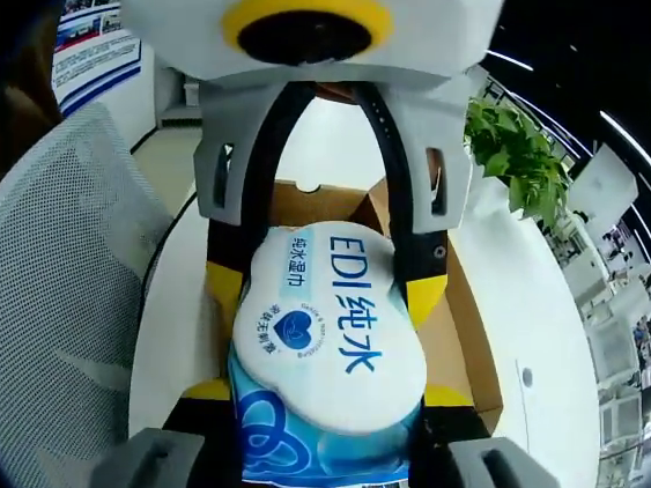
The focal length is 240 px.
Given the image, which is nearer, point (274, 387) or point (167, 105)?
point (274, 387)

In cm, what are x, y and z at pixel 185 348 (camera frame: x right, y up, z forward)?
(-14.5, -10.4, 20.5)

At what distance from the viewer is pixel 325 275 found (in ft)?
0.324

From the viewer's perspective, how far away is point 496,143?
1.379ft

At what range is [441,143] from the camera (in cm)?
7.4

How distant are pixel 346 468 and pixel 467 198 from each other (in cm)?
65.7

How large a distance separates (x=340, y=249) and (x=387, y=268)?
2.3 cm

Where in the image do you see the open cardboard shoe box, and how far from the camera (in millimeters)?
(459,328), 287 millimeters

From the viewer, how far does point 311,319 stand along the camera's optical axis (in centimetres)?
8.4

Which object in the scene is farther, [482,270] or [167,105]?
[167,105]

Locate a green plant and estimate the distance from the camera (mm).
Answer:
(512, 155), 393 mm

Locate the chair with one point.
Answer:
(49, 305)

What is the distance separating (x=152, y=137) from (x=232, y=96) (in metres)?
2.457

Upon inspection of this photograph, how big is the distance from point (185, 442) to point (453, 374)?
29.4cm

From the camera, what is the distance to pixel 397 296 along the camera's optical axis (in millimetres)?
97

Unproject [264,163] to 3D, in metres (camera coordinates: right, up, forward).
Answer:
(-0.025, 0.033, 0.093)

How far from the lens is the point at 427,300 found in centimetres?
10.3

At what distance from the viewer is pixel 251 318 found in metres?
0.084

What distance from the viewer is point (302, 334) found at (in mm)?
80

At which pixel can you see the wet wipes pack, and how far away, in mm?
[327,328], 82 mm

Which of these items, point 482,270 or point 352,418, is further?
point 482,270
